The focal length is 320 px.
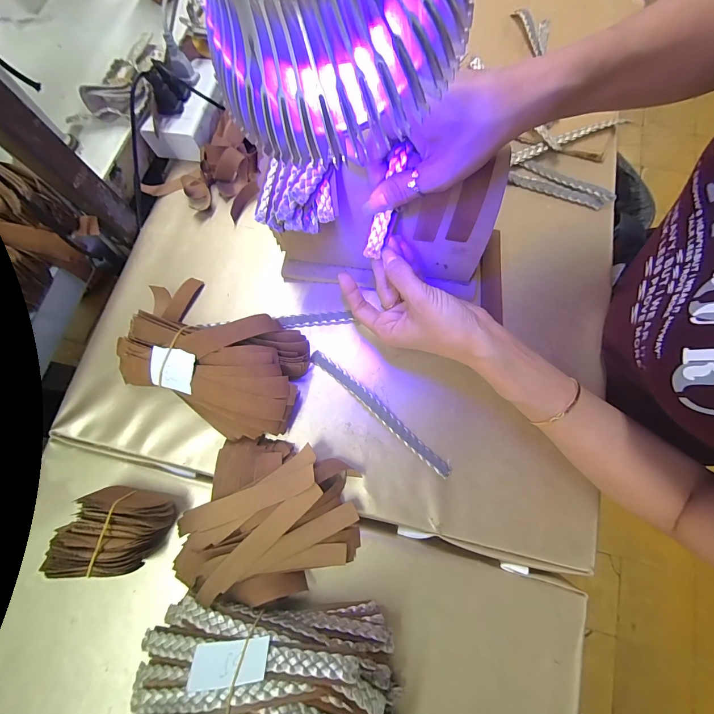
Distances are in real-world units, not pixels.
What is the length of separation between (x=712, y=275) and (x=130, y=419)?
0.465 meters

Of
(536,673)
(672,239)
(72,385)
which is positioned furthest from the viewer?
(72,385)

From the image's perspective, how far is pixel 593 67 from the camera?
20.0 cm

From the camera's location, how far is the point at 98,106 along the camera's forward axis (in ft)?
1.208

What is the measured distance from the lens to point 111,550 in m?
0.258

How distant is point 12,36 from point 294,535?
683 mm

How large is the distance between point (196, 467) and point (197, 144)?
35.7 centimetres

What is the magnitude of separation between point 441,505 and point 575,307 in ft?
0.810

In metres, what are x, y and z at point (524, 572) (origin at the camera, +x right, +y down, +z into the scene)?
(0.148, 0.191, 0.287)

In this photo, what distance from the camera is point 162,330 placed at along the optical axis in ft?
0.977

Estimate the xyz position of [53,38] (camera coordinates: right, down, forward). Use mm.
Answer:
(-387, -407, 414)

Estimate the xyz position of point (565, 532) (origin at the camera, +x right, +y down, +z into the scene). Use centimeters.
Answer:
(18.9, 16.0, 29.6)

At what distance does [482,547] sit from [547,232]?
33.9 centimetres

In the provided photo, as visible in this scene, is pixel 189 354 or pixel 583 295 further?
pixel 583 295

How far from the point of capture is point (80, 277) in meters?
0.348

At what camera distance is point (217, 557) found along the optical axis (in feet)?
0.834

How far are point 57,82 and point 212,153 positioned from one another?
226 millimetres

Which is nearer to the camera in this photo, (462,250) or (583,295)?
(462,250)

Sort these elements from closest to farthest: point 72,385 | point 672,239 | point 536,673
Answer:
point 672,239
point 536,673
point 72,385

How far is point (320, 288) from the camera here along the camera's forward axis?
35.7 cm

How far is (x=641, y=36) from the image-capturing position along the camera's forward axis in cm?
20.6

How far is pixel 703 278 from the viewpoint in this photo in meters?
0.196

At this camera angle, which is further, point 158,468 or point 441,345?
point 158,468
